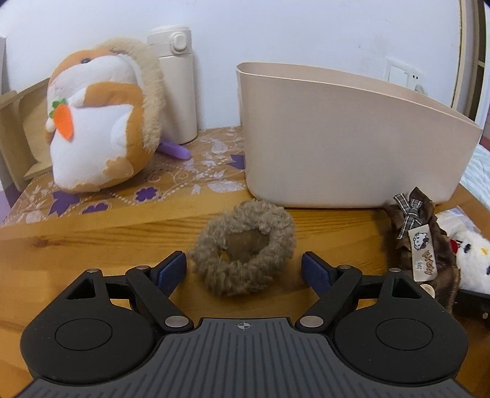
On a mirror-reversed display of this view, which side of the brown furry scrap at pixel 244,246 would the plush toy at pixel 106,100 show up on, left or right? Answer: Right.
Pushed sideways the long way to the frame's border, which border does the beige container at pixel 329,138 hit, left or right? Answer: Left.
If x increases rightward in the image, is the image x of the brown furry scrap at pixel 244,246 minus the image x of the plush toy at pixel 106,100 negative or positive? Answer: Positive.
Of the left or right border of the picture, which does the carrot at pixel 62,115 sit nearer to? Answer: Left.
To back away from the beige container at pixel 329,138, should the gripper move toward the right or left side of the image? Answer: Left.
